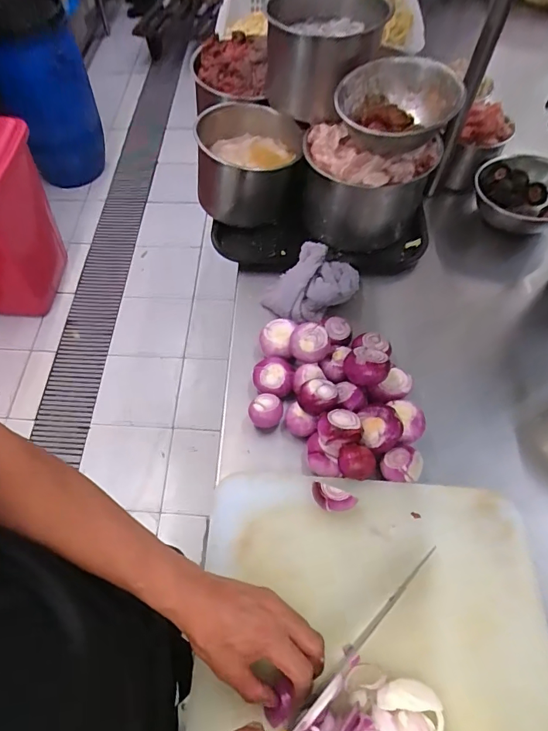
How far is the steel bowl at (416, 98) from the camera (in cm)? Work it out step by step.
Opposite edges: (333, 101), (464, 101)
Physical span ≈ 17.5 cm
Span in pixels = 464 − 333 = 131 px
Focal length ≈ 440 px
Distance = focal length × physical span ÷ span in pixels = 440 × 17.5 ÷ 131 = 58.8 cm
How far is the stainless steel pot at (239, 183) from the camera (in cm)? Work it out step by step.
Opposite edges: (248, 103), (248, 228)
Physical span ≈ 21.0 cm
Span in pixels = 228 − 103 = 125 px
Distance = focal length × physical span ÷ span in pixels = 440 × 21.0 ÷ 125 = 73.9 cm
